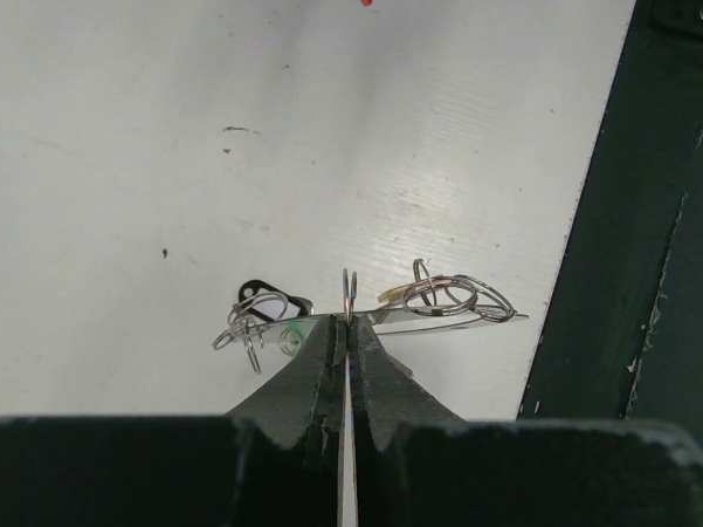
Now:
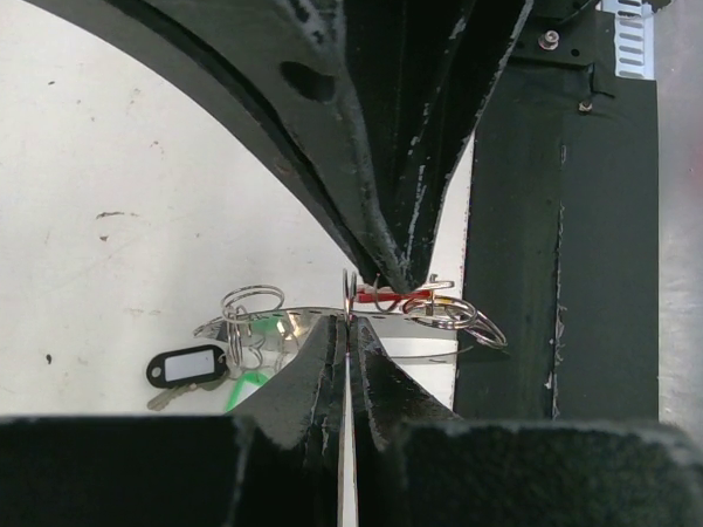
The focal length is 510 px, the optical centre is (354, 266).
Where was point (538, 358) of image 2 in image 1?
[626, 341]
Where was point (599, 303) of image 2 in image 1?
out of view
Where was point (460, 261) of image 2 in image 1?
[565, 231]
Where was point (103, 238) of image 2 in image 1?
[226, 150]
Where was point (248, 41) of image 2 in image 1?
moved
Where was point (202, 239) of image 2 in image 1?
[317, 166]
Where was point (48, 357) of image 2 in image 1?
[164, 251]
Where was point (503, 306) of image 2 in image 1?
[601, 282]
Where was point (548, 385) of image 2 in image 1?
[630, 369]
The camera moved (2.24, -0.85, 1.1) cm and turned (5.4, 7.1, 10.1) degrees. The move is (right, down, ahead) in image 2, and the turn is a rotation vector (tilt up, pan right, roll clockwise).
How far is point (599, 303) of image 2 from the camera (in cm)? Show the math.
Same point in image 1: out of view, so can't triangulate
Estimated depth ≈ 32.8 cm
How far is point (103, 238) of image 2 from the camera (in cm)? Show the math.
Same point in image 1: (226, 150)
Lens distortion: small
With the camera's turn undone = (226, 150) rotated by (-5.4, -7.1, -10.1) degrees = (144, 226)
Shift in x = 144 − 103 = 41 px
Pixels from centre = 144 − 354 = -210 px
Depth = (focal length × move right − pixels from centre × move ahead) ÷ shift = (510 × 2.24 − (-210) × 1.1) ÷ 41 = (1142.4 − (-231)) ÷ 41 = 1373.4 ÷ 41 = 33.5 cm
